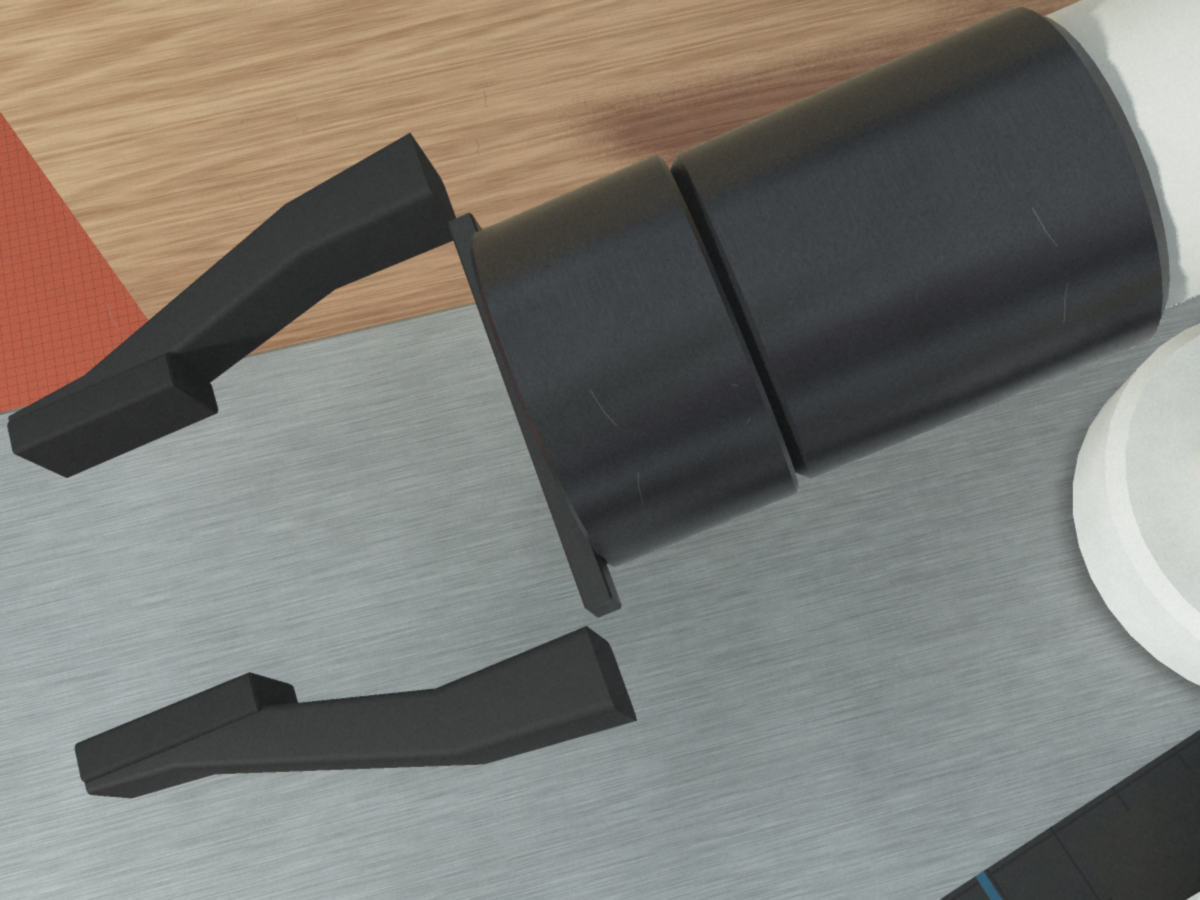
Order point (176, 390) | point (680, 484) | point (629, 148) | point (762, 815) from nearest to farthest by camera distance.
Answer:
point (680, 484), point (176, 390), point (762, 815), point (629, 148)

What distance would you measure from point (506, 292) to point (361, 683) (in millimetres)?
167

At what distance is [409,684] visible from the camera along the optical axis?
0.382m

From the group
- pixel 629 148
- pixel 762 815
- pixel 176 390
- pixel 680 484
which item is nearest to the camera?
pixel 680 484

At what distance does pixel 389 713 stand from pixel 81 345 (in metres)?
0.965

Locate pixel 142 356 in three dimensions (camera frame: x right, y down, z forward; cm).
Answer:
(-10.2, -2.1, 30.0)

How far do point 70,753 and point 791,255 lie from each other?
0.253 m

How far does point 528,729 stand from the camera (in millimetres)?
256

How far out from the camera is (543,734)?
0.259m

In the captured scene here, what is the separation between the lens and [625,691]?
27.5 centimetres

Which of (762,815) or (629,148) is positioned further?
(629,148)

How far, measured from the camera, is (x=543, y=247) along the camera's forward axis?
258 millimetres

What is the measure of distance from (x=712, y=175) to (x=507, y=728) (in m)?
0.112

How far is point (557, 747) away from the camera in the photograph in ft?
1.234

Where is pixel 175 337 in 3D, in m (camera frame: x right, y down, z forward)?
(-0.094, -0.025, 0.299)

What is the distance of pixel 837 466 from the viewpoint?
0.902ft

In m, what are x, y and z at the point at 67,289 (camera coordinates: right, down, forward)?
(-0.454, -0.137, 1.151)

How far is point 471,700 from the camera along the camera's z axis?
0.260 m

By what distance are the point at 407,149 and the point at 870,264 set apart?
0.363 ft

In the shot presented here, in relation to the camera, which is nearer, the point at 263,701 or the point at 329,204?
the point at 263,701

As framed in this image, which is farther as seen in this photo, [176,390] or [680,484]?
[176,390]

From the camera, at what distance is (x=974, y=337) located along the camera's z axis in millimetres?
250
